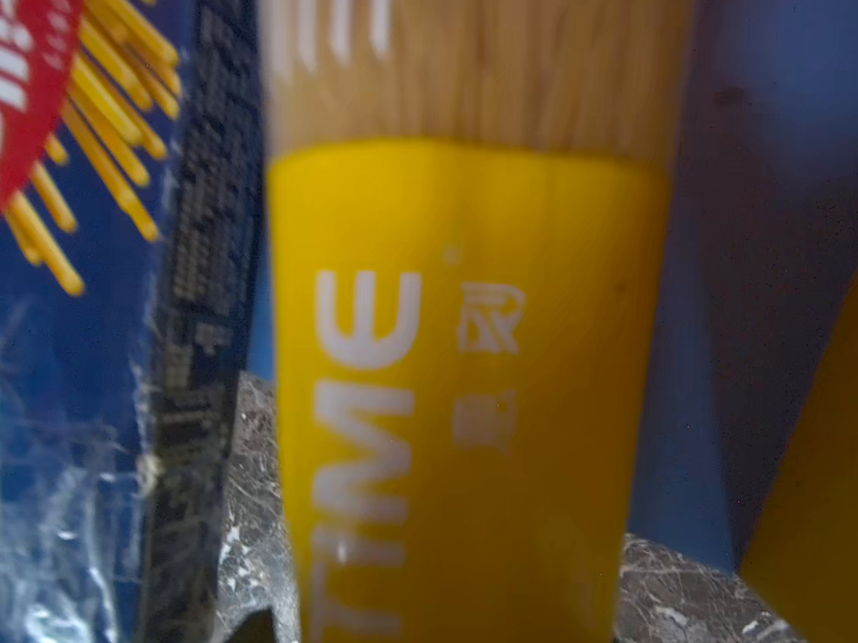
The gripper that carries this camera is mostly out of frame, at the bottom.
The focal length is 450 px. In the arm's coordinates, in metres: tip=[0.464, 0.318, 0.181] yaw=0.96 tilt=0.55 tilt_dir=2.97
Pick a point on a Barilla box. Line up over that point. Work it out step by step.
Barilla box: pixel (57, 311)
Spot straight below the gripper: (411, 635)
Gap right in the picture ~ -0.064 m
Gap up in the picture ~ 0.062 m
Picture right, in the arm's axes = (cos(yaw), sin(yaw)) = (cos(0.96), sin(0.96)) = (0.574, 0.819)
Picture up, in the arm's axes = (-sin(yaw), cos(yaw)) = (-0.819, 0.574)
Move = gap right * picture right + gap up * picture up = -0.064 * (0.574, 0.819) + 0.062 * (-0.819, 0.574) = (-0.088, -0.017) m
Goal = tip + move = (0.464, 0.318) + (-0.088, -0.017) = (0.376, 0.301) m
Distance to move = sqrt((-0.088)**2 + (-0.017)**2) = 0.090 m
Lined up before moving (within 0.02 m)? 0.090 >= 0.02, so no
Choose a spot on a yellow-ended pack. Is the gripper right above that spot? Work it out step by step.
Yellow-ended pack: pixel (460, 379)
Spot straight below the gripper: (411, 635)
Gap right in the picture ~ 0.016 m
Gap up in the picture ~ 0.049 m
Picture right, in the arm's axes = (cos(yaw), sin(yaw)) = (cos(0.96), sin(0.96)) = (0.574, 0.819)
Picture up, in the arm's axes = (-sin(yaw), cos(yaw)) = (-0.819, 0.574)
Move = gap right * picture right + gap up * picture up = 0.016 * (0.574, 0.819) + 0.049 * (-0.819, 0.574) = (-0.031, 0.041) m
Goal = tip + move = (0.464, 0.318) + (-0.031, 0.041) = (0.433, 0.359) m
Distance to move = sqrt((-0.031)**2 + 0.041**2) = 0.051 m
Lined up (within 0.02 m)? 0.051 >= 0.02, so no
